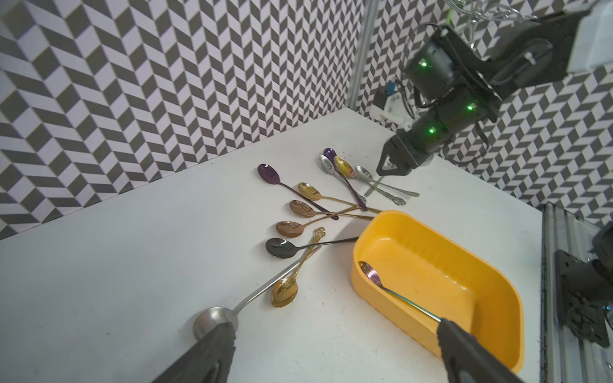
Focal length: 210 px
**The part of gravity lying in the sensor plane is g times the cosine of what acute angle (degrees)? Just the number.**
41

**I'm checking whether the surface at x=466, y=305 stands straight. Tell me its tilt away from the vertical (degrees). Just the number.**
86

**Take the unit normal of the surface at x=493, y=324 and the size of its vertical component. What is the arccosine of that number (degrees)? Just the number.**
77

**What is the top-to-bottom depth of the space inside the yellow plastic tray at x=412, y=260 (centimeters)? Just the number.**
6.1

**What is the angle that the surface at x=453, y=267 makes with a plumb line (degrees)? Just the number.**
10

